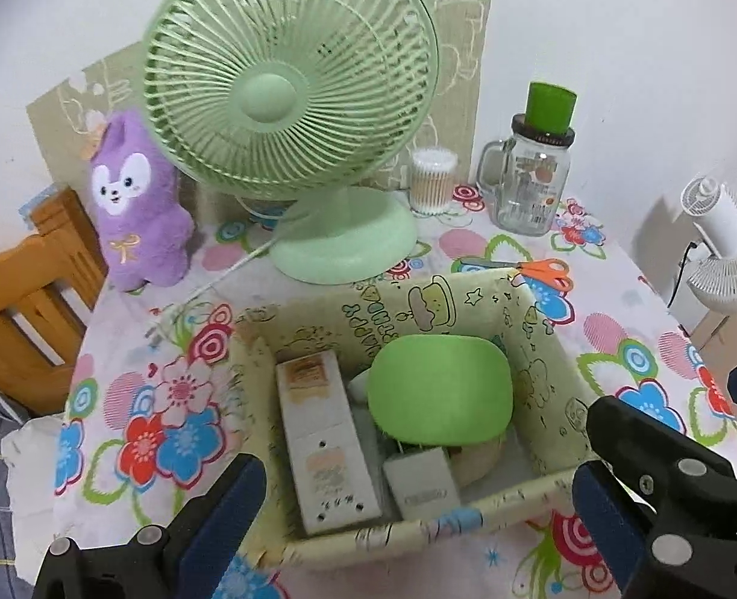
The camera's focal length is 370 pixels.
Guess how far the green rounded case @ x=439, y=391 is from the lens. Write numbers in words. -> twenty-two centimetres
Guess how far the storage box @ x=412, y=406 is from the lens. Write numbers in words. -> twenty-two centimetres
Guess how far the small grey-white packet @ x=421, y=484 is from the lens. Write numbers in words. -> twenty centimetres
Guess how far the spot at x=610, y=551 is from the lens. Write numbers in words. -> six centimetres
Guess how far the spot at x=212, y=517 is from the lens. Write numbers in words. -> eight centimetres
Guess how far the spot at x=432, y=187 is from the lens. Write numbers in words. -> forty-four centimetres
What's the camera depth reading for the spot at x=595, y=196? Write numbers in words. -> fifty-eight centimetres
